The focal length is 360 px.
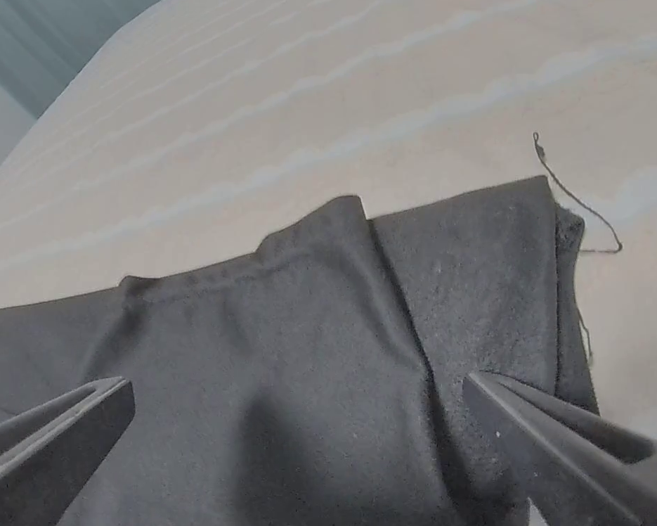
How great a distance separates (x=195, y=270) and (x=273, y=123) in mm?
110

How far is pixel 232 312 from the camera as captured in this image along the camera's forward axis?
15.6 centimetres

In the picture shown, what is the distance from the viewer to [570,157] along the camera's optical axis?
0.417ft

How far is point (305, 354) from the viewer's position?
0.133 meters

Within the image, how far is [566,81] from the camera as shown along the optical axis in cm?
14.3

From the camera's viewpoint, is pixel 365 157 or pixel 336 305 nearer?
pixel 336 305

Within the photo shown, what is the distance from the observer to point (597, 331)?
9.9 centimetres

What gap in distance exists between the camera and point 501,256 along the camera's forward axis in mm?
114

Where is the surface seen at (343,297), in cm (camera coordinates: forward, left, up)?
(13.7, -0.6, -1.3)

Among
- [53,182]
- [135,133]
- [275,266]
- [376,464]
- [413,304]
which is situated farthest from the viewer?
[53,182]

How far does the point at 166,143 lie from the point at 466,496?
30.4 cm

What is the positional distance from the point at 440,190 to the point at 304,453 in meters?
0.111

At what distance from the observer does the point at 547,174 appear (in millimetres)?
129

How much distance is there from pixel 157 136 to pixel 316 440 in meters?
0.287

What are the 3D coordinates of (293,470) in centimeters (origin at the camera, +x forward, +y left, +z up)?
(11.3, 1.0, -6.8)

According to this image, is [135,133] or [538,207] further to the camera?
[135,133]

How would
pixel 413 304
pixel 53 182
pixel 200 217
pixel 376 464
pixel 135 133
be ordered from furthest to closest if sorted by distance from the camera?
pixel 53 182
pixel 135 133
pixel 200 217
pixel 413 304
pixel 376 464

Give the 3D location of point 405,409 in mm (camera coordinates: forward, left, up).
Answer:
(107, -23, -44)

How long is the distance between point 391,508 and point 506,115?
158mm

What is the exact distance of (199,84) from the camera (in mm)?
317

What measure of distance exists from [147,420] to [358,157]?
157 mm

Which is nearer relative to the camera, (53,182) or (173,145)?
(173,145)

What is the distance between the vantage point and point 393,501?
0.097 m
